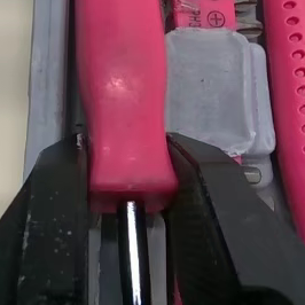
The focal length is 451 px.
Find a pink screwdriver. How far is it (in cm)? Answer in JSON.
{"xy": [118, 64], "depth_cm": 9.7}
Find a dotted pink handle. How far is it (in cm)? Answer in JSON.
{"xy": [296, 64], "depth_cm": 11.0}
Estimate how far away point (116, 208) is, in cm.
9.1
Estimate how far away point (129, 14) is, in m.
0.10
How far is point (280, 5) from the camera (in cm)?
11.5
